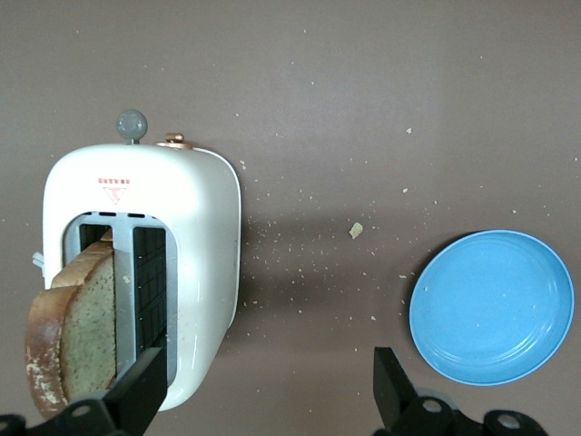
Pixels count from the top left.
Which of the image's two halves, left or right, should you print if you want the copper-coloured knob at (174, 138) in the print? Left.
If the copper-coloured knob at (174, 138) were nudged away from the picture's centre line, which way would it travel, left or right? Left.
